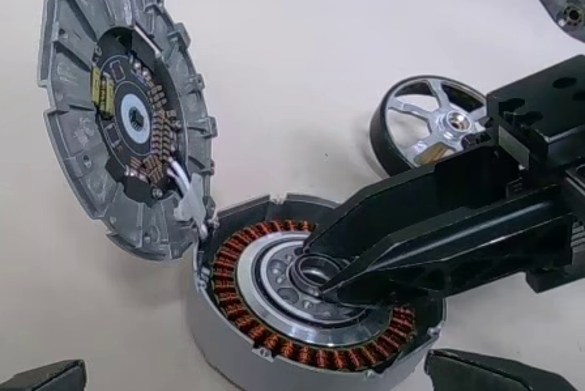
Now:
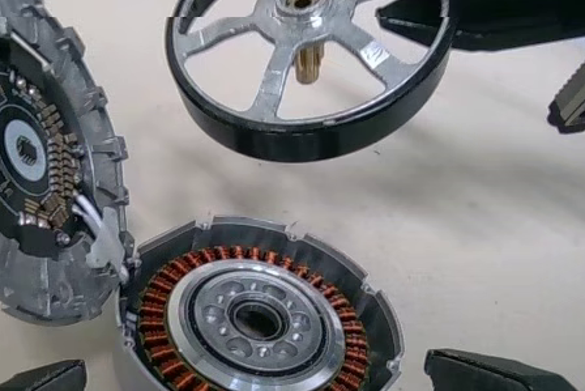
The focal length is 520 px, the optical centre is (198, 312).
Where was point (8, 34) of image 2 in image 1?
[132, 26]
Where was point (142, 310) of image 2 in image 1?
[216, 264]
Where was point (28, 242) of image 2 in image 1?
[130, 189]
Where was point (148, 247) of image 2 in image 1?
[226, 213]
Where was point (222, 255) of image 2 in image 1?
[291, 227]
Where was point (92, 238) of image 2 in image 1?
[180, 196]
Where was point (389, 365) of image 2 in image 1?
[430, 331]
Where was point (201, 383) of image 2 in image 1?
[259, 325]
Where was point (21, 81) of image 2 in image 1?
[137, 64]
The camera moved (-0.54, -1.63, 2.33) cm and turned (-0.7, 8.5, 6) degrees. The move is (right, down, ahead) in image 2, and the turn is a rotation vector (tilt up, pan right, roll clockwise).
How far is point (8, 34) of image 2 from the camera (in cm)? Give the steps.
Match in image 1: (132, 26)
Lens distortion: small
Corrected for the turn = (132, 26) rotated by (0.7, -8.5, -6) degrees = (19, 20)
Disparity in y = 20 − 34 = -14 px
Pixels from centre = 20 − 312 = -292 px
Depth = (focal length × move down − pixels from centre × move ahead) / disparity = (520 × (-1.63) − (-292) × 2.33) / (-14) = (-847.6 − (-680.36)) / (-14) = -167.24 / (-14) = 11.9 cm
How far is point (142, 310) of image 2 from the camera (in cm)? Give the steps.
Match in image 1: (216, 264)
Lens distortion: small
Corrected for the turn = (216, 264) rotated by (0.7, -8.5, -6) degrees = (133, 260)
Disparity in y = 260 − 310 = -50 px
Pixels from centre = 260 − 312 = -52 px
Depth = (focal length × move down − pixels from centre × move ahead) / disparity = (520 × (-1.63) − (-52) × 2.33) / (-50) = (-847.6 − (-121.16)) / (-50) = -726.44 / (-50) = 14.5 cm
